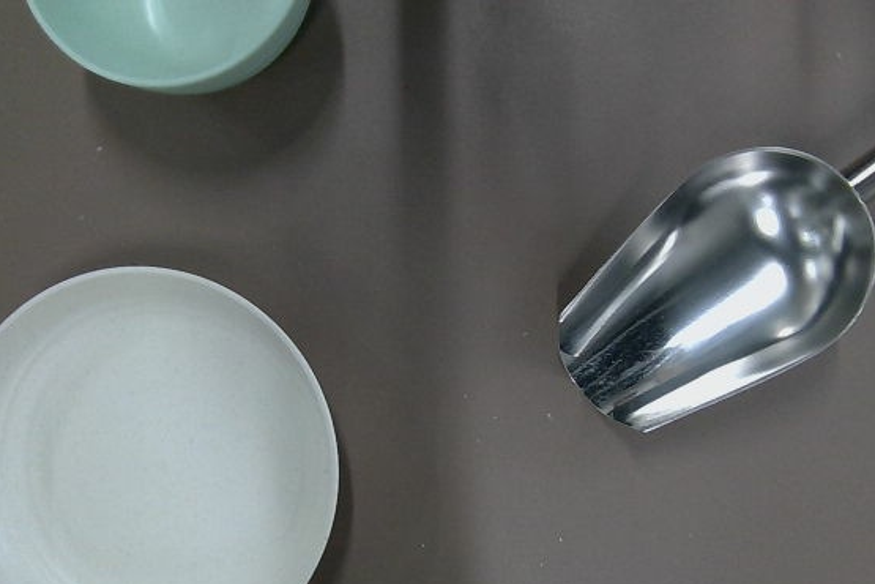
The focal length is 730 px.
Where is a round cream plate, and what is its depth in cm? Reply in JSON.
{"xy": [155, 469], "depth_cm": 37.3}
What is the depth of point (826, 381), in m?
0.36
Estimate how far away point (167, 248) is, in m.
0.37
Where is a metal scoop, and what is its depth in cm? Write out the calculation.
Pixel: (719, 292)
Opposite edges: (753, 148), (842, 333)
Size in pixels = sqrt((842 - 753)^2 + (333 - 148)^2) = 205 px
Physical size: about 9.2 cm
Depth = focal length * physical size / size in pixels = 730 * 9.2 / 205 = 32.8 cm
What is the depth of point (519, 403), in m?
0.36
